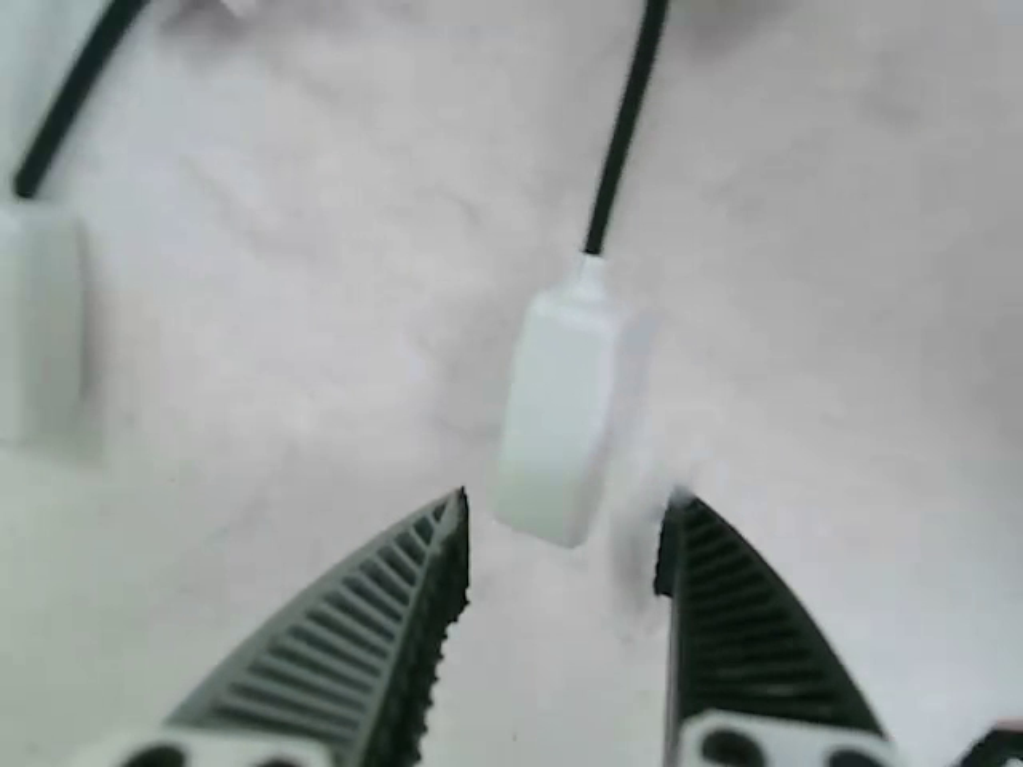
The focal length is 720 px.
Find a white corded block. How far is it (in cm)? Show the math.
Location: (40, 259)
Edge pixels: (41, 203), (41, 430)
Span in pixels = 430 - 203 = 227 px
Real span: about 4.7 cm
Distance = focal length * real span / span in pixels = 720 * 4.7 / 227 = 14.9 cm
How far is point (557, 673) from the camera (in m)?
0.185
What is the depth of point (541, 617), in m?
0.179
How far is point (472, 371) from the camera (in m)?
0.155
